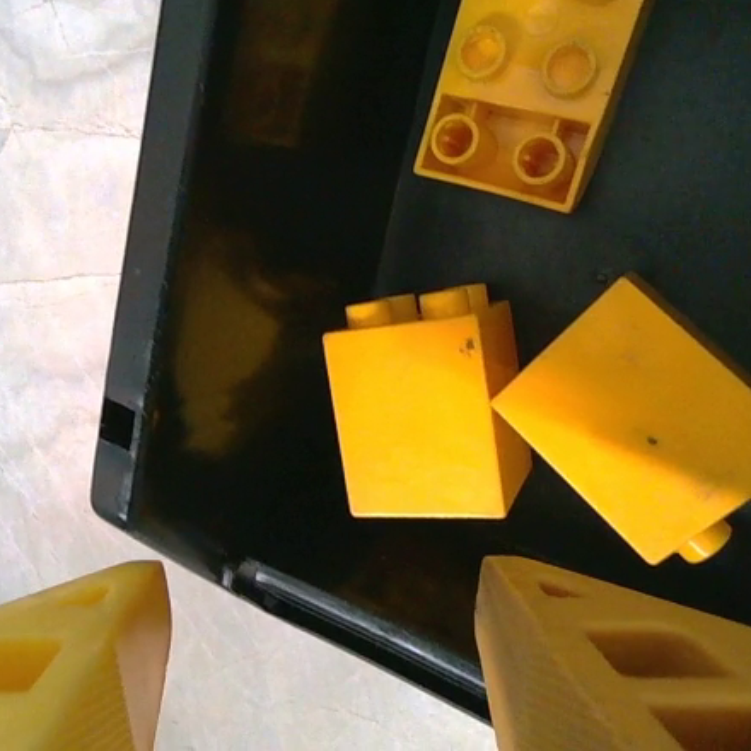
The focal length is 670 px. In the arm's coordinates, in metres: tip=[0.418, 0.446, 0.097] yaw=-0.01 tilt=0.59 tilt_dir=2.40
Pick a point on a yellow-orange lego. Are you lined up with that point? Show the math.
Yellow-orange lego: at (417, 371)
Going straight down, the gripper lands at: (419, 505)
Error right in the image: about 0.000 m
Error up in the image: about 0.027 m
Image right, in the arm's axes = (cos(yaw), sin(yaw)) = (cos(-0.01), sin(-0.01)) = (1.000, -0.010)
Image up, in the arm's axes = (-sin(yaw), cos(yaw)) = (0.010, 1.000)
Move = error right * image right + error up * image up = 0.000 * (1.000, -0.010) + 0.027 * (0.010, 1.000) = (0.000, 0.027) m
Goal = tip + move = (0.418, 0.446) + (0.000, 0.027) = (0.418, 0.473) m
Length of the move = sqrt(0.000^2 + 0.027^2) = 0.027 m
Lined up (within 0.02 m)? 0.027 >= 0.02, so no
